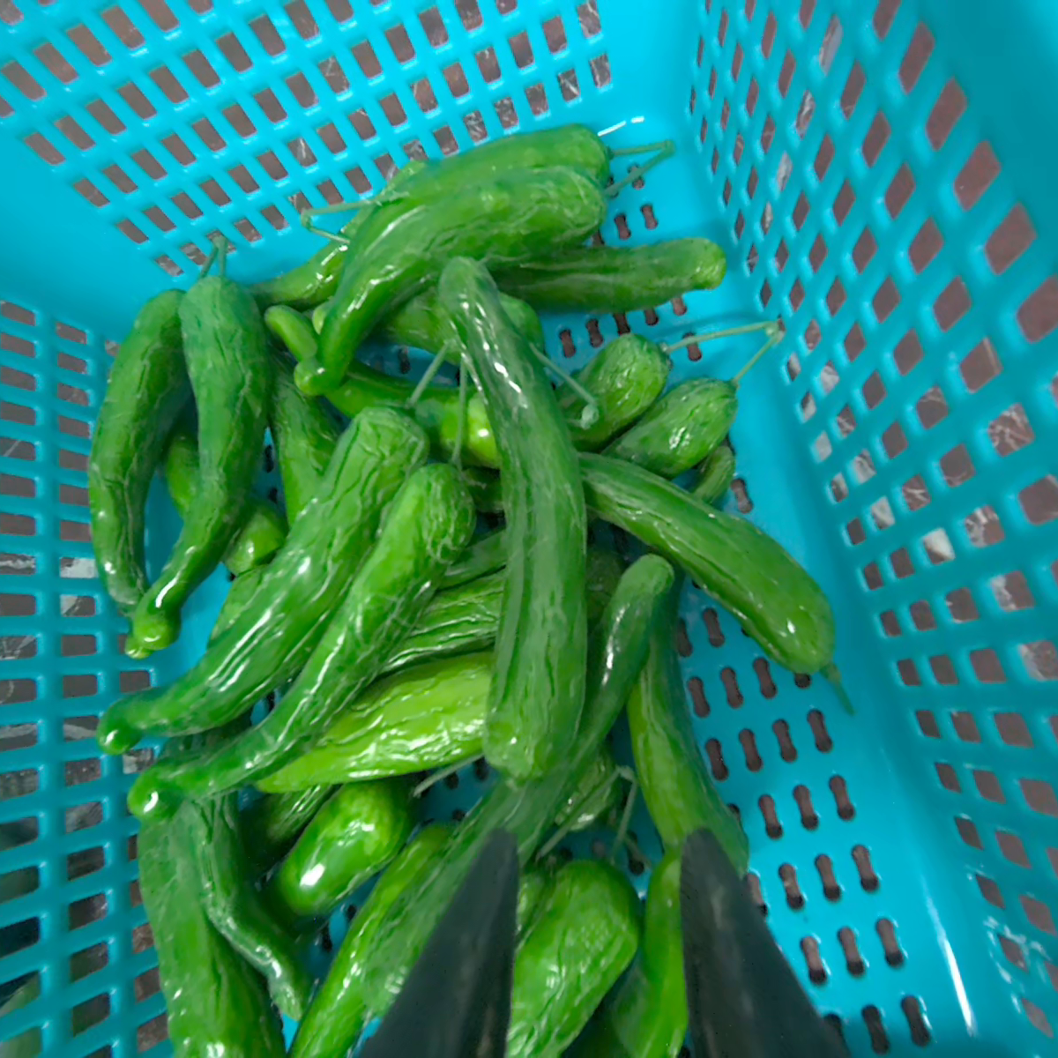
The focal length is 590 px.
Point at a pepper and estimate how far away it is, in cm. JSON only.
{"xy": [147, 394], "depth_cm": 19.2}
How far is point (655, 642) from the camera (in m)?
0.16
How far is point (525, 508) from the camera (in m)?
0.14
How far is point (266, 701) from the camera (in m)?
0.18
